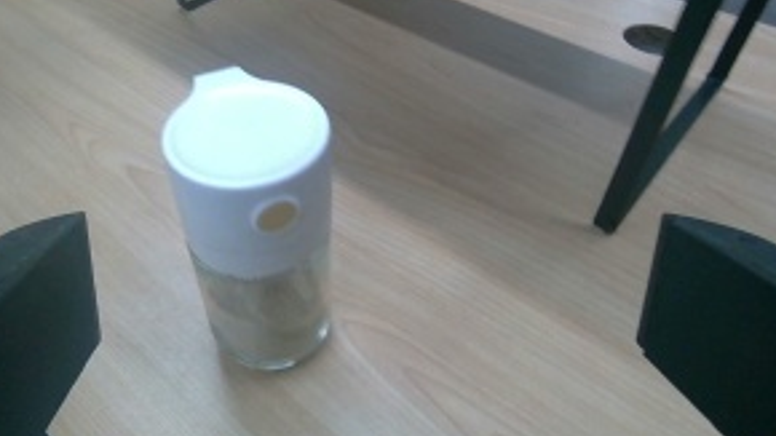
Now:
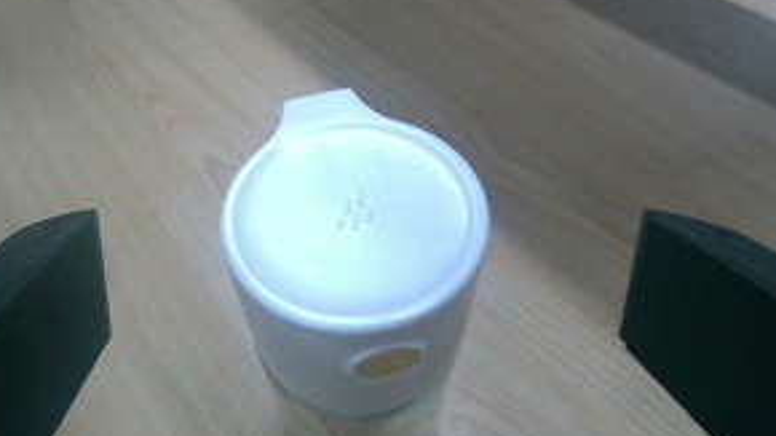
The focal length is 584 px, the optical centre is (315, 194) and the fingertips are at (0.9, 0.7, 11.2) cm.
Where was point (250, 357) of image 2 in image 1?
[182, 304]
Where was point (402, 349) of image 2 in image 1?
[284, 202]
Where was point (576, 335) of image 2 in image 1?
[428, 257]
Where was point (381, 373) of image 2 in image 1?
[274, 226]
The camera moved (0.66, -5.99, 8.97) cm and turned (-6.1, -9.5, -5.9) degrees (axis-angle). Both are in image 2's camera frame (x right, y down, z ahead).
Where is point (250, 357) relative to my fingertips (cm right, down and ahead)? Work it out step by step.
Same point in image 1: (182, 304)
Lens distortion: small
Corrected for the turn = (182, 304) rotated by (6.1, 9.5, 5.9) degrees = (275, 230)
Shift in y = 230 − 357 = -127 px
Pixels from centre = 230 − 194 = 36 px
Depth = (focal length × move down − pixels from centre × move ahead) / shift = (584 × (-5.99) − 36 × 8.97) / (-127) = (-3498.16 − 322.92) / (-127) = -3821.08 / (-127) = 30.1 cm
Right of the camera = (x − centre x) × depth / focal length = (250 − 315) × 30.1 / 584 = -3.4 cm
Down from the camera = (y − centre y) × depth / focal length = (357 − 194) × 30.1 / 584 = 8.4 cm
Offset = (right, down, depth) − fingertips = (-3.4, 8.4, 30.1) − (0.9, 0.7, 11.2) = (-4.3, 7.7, 18.9) cm
Is that point where the fingertips would close? no
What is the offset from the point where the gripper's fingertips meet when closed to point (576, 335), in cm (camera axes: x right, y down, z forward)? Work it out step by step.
Same point in image 1: (428, 257)
Lens distortion: small
Corrected for the turn = (428, 257) rotated by (6.1, 9.5, 5.9) degrees = (527, 213)
Shift in y = 213 − 335 = -122 px
Pixels from centre = 213 − 194 = 19 px
Depth = (focal length × move down − pixels from centre × move ahead) / shift = (584 × (-5.99) − 19 × 8.97) / (-122) = (-3498.16 − 170.43) / (-122) = -3668.59 / (-122) = 30.1 cm
Right of the camera ≈ 13.6 cm
Down from the camera ≈ 7.3 cm
Offset = (right, down, depth) − fingertips = (13.6, 7.3, 30.1) − (0.9, 0.7, 11.2) = (12.7, 6.6, 18.9) cm
Is that point where the fingertips would close? no
